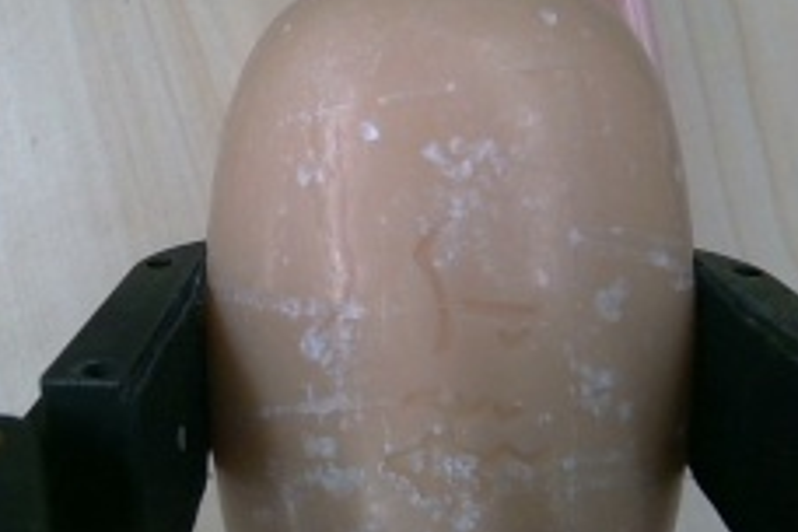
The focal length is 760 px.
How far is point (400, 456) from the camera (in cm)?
7.1
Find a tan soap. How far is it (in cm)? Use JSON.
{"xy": [453, 229], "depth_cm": 7.1}
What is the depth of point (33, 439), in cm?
6.4
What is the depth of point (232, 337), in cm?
7.8
